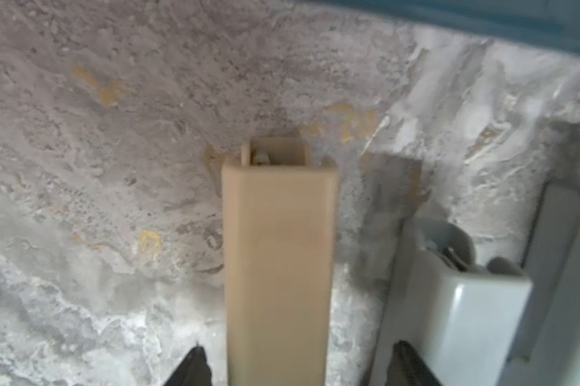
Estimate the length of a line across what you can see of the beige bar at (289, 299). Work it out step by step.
Real size ~ 2.6 cm
Opposite edges: (226, 299), (329, 299)
Size in the image = 329 - 226 = 103 px
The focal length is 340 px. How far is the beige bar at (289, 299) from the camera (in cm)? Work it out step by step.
Depth = focal length * real size / size in the image = 340 * 2.6 / 103 = 8.6 cm
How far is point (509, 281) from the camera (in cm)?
9.1
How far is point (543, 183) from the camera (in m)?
0.125
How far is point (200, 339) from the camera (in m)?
0.122
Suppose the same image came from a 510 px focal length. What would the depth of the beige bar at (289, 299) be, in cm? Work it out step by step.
Depth = focal length * real size / size in the image = 510 * 2.6 / 103 = 12.9 cm
